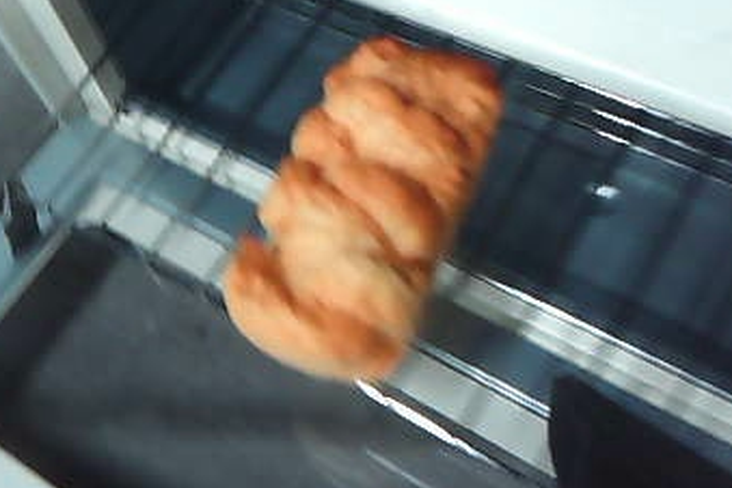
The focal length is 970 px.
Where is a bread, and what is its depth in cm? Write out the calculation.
Location: (368, 197)
Endpoints: (293, 366), (426, 49)
Apparent size = √((426 - 293)² + (366 - 49)²) = 344 px
Physical size ≈ 10.2 cm
Distance from the camera = focal length · physical size / apparent size = 970 · 10.2 / 344 = 28.8 cm
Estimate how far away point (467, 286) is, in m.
0.33
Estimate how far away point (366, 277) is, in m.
0.26
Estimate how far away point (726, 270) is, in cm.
33.8
